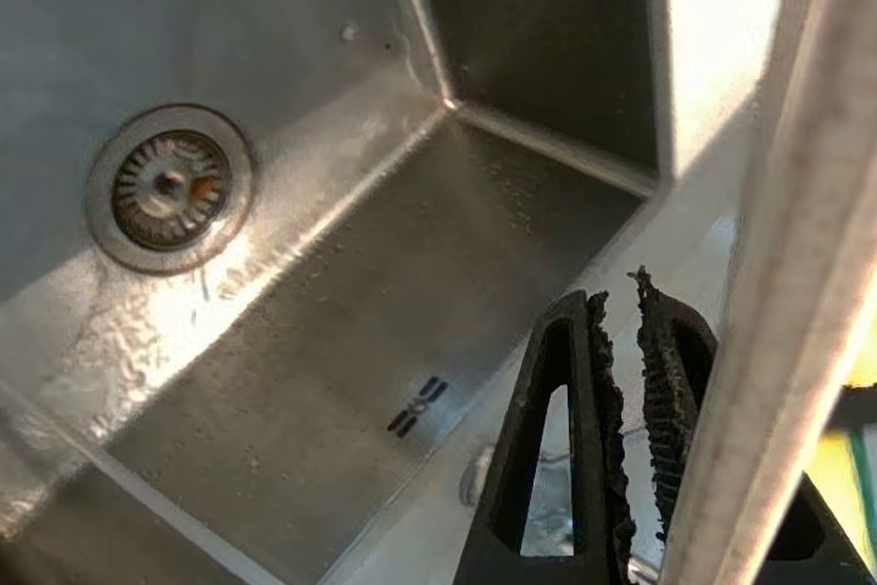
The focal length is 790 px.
Locate the round drain in 3D relative to the camera. Output x, y, z in centimetres, where the axes are x right, y up, z forward.
Answer:
-24.6, 10.2, 50.7
